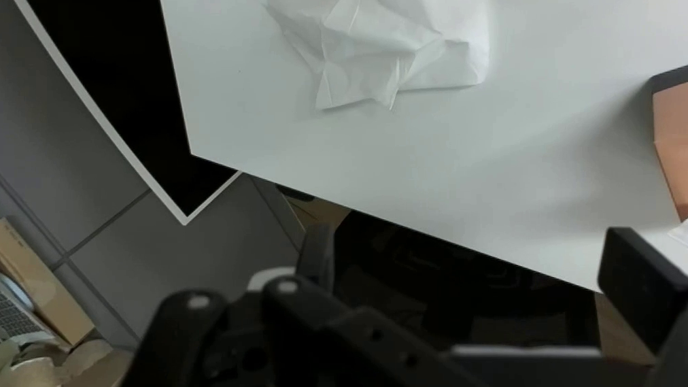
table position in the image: 414,156
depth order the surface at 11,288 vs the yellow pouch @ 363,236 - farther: not in view
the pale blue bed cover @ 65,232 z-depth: not found
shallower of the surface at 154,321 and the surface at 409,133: the surface at 154,321
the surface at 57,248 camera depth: 121 cm
